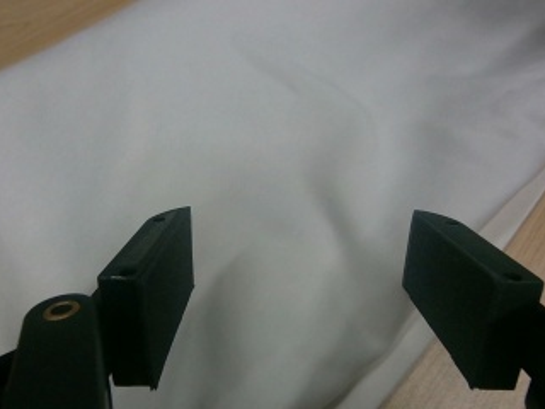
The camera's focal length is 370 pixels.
- What depth would a depth sensor at the camera report for the spot at pixel 436,166 in mm? No need to be exact. Leave out the unit.
= 146
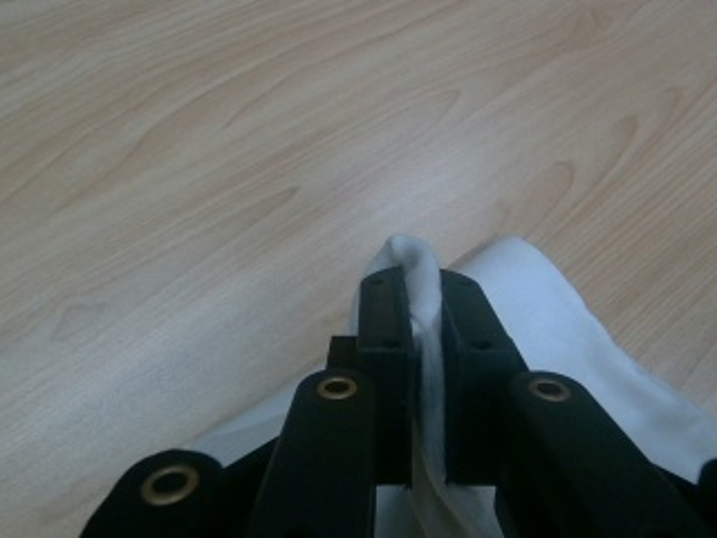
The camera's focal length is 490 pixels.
- What depth would a depth sensor at the camera report for the spot at pixel 702,436 in mm? No need to be exact. Leave out the unit.
= 178
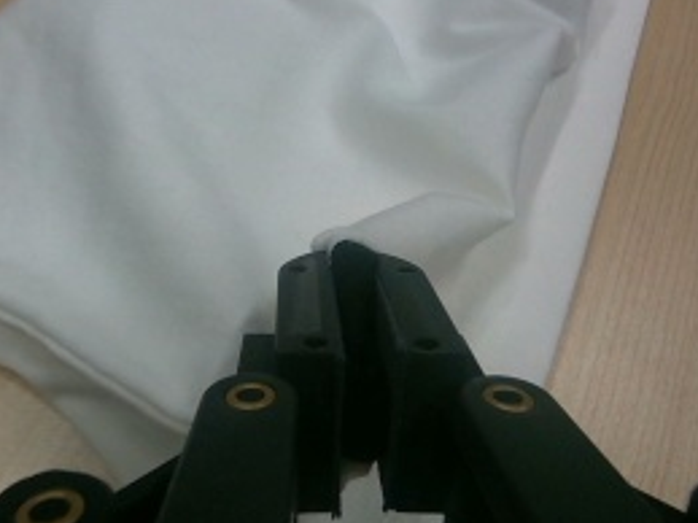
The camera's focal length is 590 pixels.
- What depth would a depth sensor at the camera report for the spot at pixel 534,211 in mm? No need to be exact. Leave out the unit.
= 167
